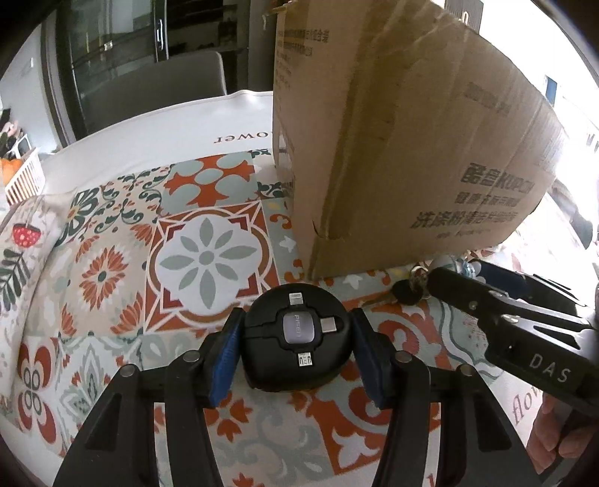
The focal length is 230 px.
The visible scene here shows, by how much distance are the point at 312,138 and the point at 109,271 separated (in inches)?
6.71

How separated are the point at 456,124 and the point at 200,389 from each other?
13.1 cm

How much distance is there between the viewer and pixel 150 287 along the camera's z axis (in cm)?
13.2

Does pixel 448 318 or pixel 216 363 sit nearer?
pixel 216 363

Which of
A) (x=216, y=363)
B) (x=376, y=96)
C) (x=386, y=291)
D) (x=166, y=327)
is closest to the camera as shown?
(x=376, y=96)

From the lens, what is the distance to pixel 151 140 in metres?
0.265

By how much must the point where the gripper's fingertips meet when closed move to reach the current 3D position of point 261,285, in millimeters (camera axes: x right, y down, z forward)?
(-22, -16, 11)

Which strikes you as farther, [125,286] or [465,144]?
[125,286]

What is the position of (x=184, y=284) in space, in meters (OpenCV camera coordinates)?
(-0.074, 0.019, 0.137)

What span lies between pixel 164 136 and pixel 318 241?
316 millimetres

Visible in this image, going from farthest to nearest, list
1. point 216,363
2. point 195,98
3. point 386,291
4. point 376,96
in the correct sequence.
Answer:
1. point 195,98
2. point 386,291
3. point 216,363
4. point 376,96

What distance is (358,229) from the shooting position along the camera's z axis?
106 mm

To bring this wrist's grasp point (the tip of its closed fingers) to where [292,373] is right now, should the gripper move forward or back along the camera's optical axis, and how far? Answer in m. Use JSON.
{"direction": "back", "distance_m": 0.042}

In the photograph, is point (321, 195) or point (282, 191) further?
point (282, 191)

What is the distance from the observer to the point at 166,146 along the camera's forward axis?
25.0cm

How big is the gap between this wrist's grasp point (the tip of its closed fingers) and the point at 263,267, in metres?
0.039

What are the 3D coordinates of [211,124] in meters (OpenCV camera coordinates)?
(-0.129, -0.197, 0.292)

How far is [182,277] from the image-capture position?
0.139 meters

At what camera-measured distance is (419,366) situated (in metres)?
0.066

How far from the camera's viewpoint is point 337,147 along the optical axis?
0.069m

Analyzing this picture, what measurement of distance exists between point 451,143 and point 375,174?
3.6 centimetres

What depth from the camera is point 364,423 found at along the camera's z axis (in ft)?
0.311

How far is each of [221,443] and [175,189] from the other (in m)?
0.209

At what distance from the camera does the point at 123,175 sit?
210 millimetres

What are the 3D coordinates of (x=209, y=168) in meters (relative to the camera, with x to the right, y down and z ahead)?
(-0.091, -0.090, 0.215)

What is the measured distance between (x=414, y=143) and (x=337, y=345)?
0.088 meters

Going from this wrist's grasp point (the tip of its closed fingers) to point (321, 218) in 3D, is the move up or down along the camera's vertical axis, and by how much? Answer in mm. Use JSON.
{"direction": "up", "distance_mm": 50}
